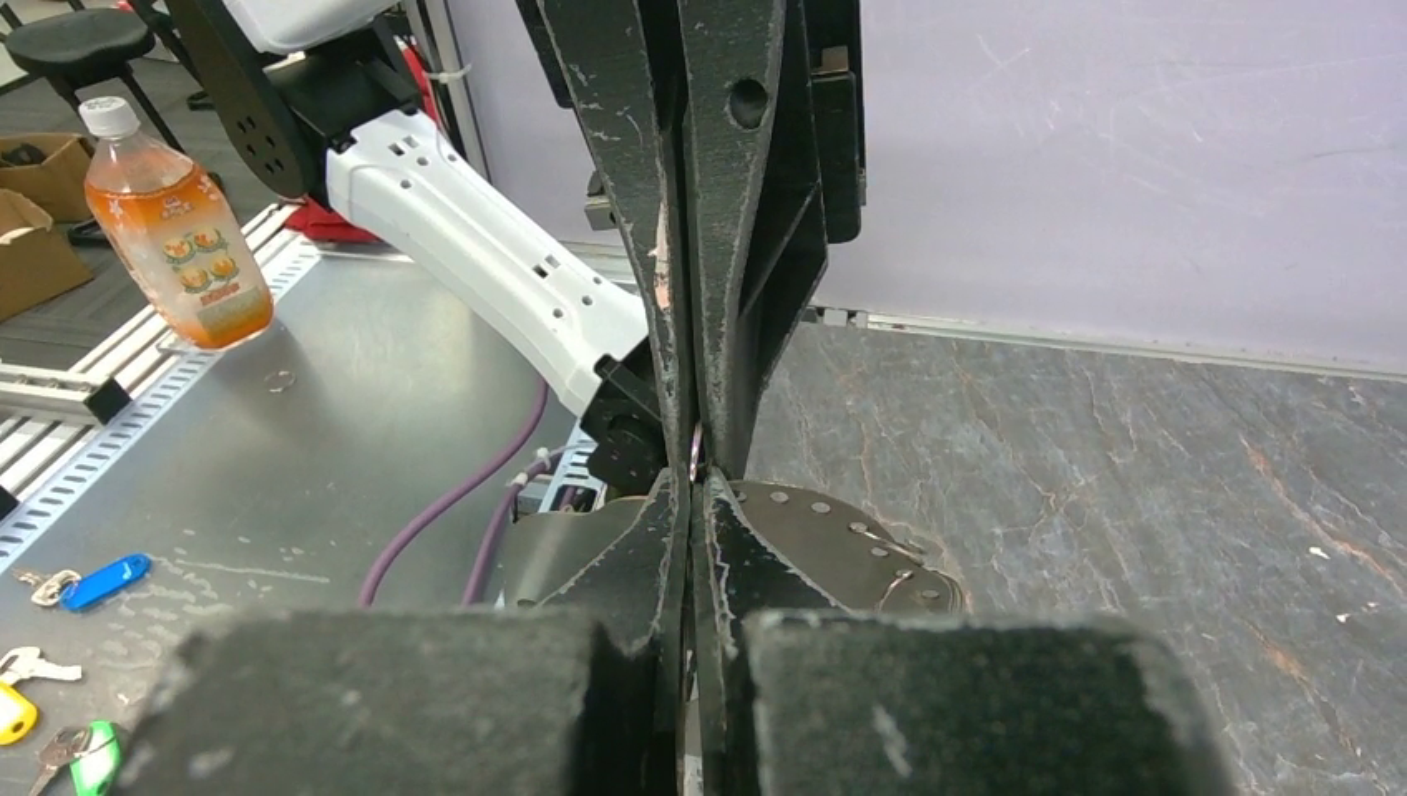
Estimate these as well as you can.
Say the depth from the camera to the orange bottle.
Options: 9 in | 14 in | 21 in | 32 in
21 in
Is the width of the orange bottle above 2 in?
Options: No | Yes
Yes
